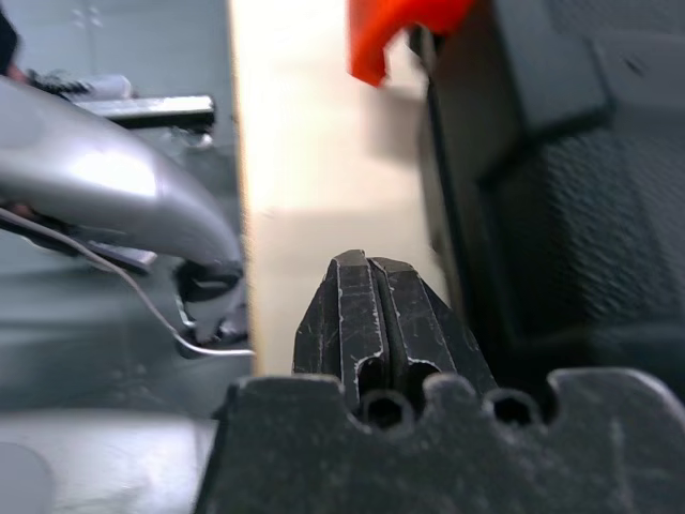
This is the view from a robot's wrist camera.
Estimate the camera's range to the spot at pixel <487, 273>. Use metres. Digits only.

0.093

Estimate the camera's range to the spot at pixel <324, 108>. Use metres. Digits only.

0.158

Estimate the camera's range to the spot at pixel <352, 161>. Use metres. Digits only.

0.150

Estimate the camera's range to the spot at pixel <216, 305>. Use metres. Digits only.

0.599

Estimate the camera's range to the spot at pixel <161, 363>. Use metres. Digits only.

0.867

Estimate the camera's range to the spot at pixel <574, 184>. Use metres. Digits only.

0.075

